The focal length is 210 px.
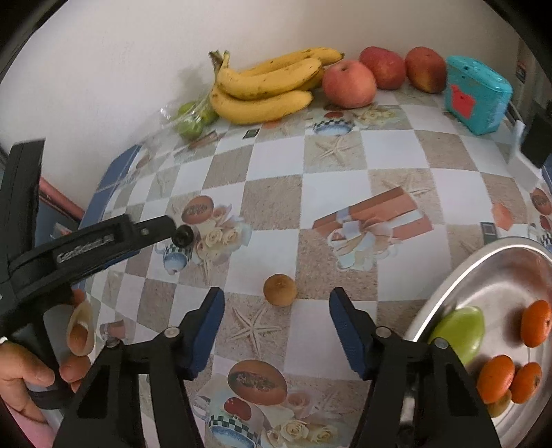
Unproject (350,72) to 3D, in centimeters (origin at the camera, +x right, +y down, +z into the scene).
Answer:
(9.1, -20.1, 18.8)

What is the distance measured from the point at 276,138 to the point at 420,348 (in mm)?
262

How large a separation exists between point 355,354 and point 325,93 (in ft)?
0.940

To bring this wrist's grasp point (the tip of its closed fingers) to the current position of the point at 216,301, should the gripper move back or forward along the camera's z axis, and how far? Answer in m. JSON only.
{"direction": "back", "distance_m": 0.031}

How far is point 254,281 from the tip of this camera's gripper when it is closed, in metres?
0.058

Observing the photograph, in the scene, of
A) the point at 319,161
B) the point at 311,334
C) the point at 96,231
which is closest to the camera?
the point at 96,231

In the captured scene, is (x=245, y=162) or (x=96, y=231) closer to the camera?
(x=96, y=231)

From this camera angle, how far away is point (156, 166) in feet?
1.150

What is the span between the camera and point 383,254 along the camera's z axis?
0.152 metres

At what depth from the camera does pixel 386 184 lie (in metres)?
0.173

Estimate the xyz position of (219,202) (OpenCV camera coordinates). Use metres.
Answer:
(-0.064, -0.040, 0.239)

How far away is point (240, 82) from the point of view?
0.240 m

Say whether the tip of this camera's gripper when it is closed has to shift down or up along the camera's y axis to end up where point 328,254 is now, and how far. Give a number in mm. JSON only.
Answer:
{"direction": "up", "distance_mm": 22}

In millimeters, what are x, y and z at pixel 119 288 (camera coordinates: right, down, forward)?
(-241, 80, 257)

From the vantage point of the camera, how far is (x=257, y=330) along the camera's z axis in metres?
0.164

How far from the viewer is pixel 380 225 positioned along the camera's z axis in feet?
0.531

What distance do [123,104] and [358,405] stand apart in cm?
73.3

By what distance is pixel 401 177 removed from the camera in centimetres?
17.0

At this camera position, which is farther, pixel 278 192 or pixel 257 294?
pixel 278 192

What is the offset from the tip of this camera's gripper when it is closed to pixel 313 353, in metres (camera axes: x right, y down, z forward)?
(0.028, 0.051, 0.012)

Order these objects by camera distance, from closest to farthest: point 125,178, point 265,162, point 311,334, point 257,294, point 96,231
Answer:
point 96,231
point 311,334
point 257,294
point 265,162
point 125,178

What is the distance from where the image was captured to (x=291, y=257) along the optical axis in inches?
7.11

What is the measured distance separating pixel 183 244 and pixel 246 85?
0.754 ft

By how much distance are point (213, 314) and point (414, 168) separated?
210mm

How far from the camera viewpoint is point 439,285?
12.4cm

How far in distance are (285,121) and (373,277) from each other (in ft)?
0.757
